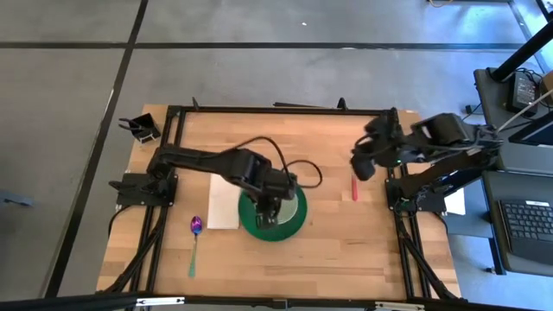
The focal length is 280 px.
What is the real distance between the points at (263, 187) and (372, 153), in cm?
27.9
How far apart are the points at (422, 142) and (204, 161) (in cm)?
45.0
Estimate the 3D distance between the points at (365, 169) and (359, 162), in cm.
2.3
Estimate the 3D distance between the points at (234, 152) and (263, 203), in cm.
19.3
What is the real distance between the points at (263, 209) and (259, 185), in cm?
13.4
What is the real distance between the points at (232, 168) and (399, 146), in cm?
33.0
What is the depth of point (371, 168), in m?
0.638
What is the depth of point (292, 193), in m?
0.623
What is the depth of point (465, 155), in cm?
71.0
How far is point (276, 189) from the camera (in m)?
0.604
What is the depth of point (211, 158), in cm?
60.1
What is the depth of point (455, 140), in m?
0.503
